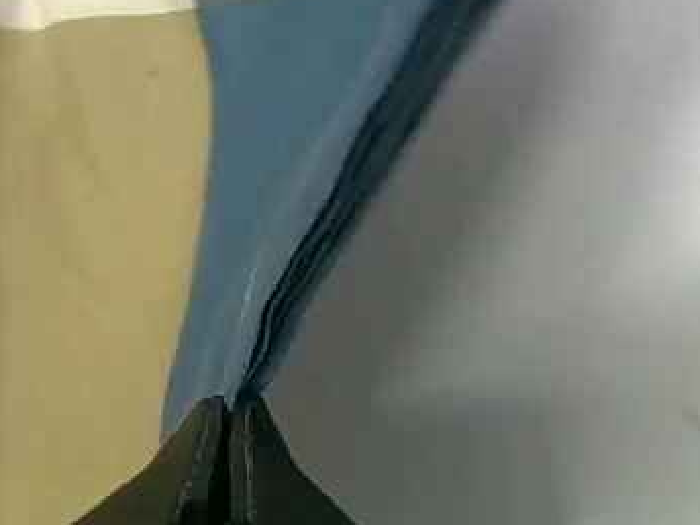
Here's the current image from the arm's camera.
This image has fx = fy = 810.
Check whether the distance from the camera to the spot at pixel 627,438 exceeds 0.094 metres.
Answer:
yes
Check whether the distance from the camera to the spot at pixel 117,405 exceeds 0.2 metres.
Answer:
yes
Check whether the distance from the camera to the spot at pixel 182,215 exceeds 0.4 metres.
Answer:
no
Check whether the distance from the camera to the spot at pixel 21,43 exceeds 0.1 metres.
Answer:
yes
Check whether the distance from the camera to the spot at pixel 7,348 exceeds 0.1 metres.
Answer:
yes
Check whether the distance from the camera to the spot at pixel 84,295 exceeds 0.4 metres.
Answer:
no
